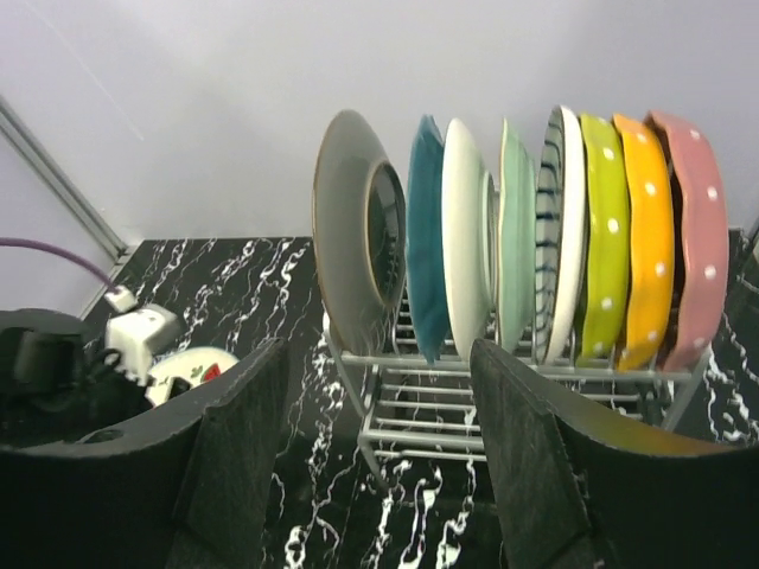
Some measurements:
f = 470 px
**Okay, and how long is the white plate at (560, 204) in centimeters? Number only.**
17.4

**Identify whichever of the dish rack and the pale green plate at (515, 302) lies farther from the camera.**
dish rack

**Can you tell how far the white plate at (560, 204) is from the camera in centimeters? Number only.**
28.9

